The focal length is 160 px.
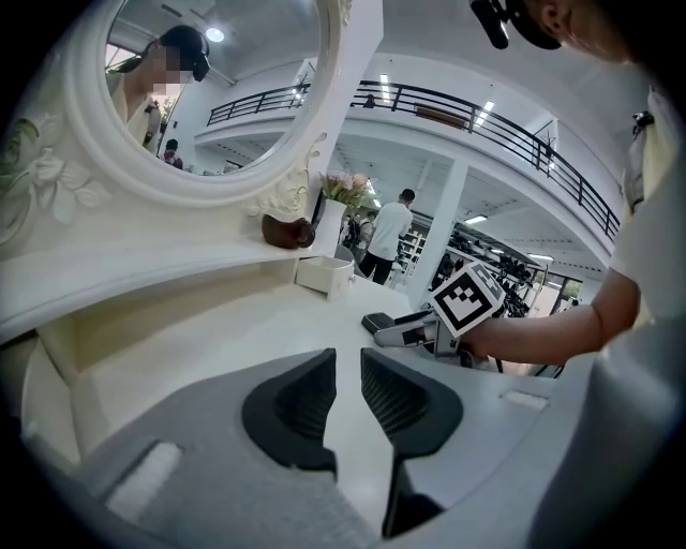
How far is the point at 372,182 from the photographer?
418.6cm

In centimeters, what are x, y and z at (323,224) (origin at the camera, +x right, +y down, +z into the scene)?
(-8.3, -16.0, 55.3)

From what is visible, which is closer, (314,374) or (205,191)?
(314,374)

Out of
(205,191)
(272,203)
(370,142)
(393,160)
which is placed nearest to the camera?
(205,191)

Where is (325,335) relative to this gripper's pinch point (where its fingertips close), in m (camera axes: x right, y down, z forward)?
(-0.042, 0.051, 0.138)

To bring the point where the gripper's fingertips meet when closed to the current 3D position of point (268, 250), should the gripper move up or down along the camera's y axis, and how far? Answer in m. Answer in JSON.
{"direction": "up", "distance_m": 0.089}

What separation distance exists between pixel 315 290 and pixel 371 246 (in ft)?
5.67

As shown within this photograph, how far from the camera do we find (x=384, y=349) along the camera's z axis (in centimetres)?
25.4

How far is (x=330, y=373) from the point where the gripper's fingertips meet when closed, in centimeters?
2.8

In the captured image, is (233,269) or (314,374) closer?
(314,374)

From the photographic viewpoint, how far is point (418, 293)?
7.632 ft

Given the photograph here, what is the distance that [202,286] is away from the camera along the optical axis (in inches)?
9.35

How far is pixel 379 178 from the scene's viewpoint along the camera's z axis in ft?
13.44

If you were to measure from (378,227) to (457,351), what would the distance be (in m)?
1.93

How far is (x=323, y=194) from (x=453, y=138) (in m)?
2.56

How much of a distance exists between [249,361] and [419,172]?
383.9 centimetres

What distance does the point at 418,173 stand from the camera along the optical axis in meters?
2.99

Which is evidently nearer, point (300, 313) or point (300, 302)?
point (300, 313)

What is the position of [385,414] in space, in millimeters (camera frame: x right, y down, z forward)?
(22, 82, 73)

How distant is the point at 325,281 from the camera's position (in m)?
0.36

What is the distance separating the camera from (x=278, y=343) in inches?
7.80

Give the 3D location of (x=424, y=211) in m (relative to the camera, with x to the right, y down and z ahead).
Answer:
(2.157, -1.617, 4.090)

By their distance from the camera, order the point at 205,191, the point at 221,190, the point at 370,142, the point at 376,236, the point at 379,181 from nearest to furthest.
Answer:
1. the point at 205,191
2. the point at 221,190
3. the point at 376,236
4. the point at 370,142
5. the point at 379,181

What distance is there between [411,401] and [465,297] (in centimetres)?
15.9

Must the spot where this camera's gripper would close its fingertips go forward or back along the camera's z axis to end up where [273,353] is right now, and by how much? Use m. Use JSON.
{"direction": "forward", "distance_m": 0.070}

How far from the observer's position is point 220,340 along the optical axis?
0.534 ft

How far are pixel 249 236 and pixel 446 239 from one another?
2431mm
